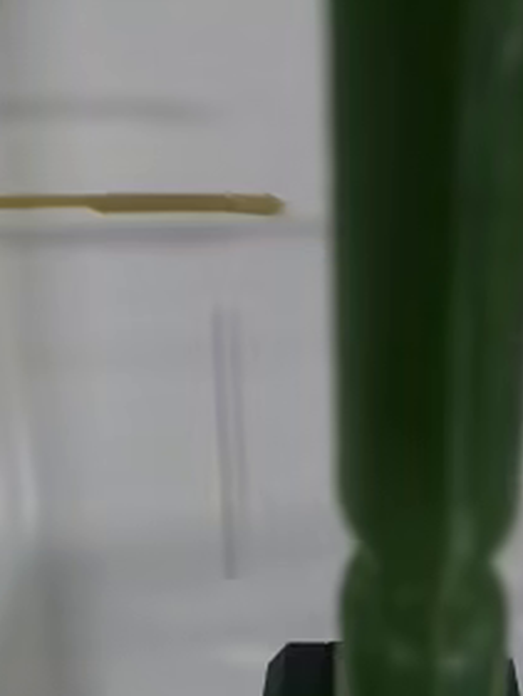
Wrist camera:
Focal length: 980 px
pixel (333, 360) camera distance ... 252 millimeters
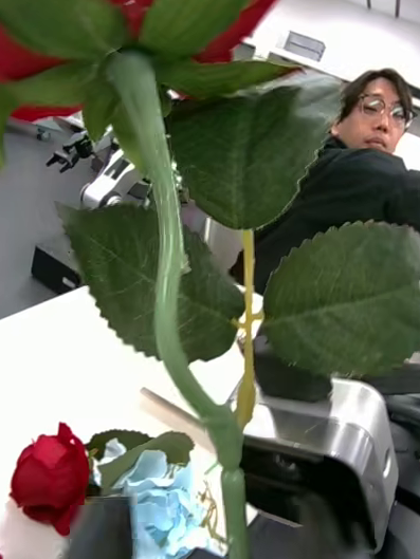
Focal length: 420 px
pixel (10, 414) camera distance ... 472 millimeters
